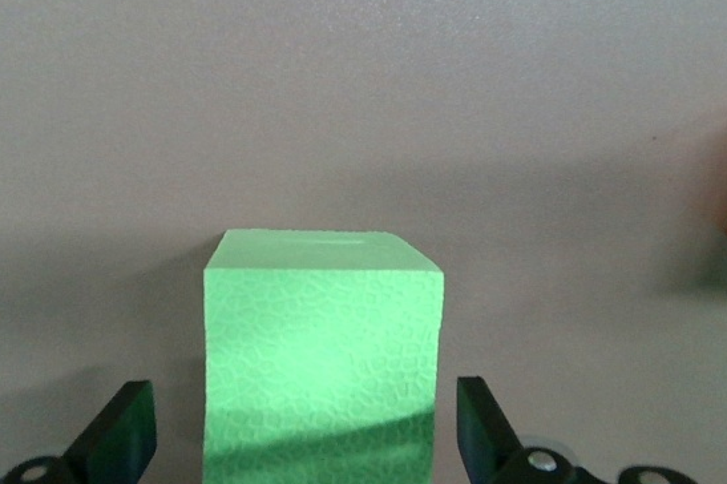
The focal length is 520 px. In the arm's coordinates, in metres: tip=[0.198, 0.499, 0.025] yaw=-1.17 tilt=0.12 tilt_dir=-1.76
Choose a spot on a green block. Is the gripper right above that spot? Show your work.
Green block: pixel (319, 361)
Going straight down, the gripper lands at: (308, 384)
Gap right in the picture ≈ 0.002 m
Gap up in the picture ≈ 0.023 m
Picture right, in the arm's axes = (cos(yaw), sin(yaw)) = (cos(-1.17), sin(-1.17)) = (0.390, -0.921)
Picture up, in the arm's axes = (-sin(yaw), cos(yaw)) = (0.921, 0.390)
Move = gap right × picture right + gap up × picture up = 0.002 × (0.390, -0.921) + 0.023 × (0.921, 0.390) = (0.022, 0.007) m
New position = tip + move = (0.198, 0.499) + (0.022, 0.007) = (0.220, 0.506) m
Length of the move = √(0.022² + 0.007²) = 0.023 m
Lined up (within 0.02 m)? 0.023 ≥ 0.02, so no
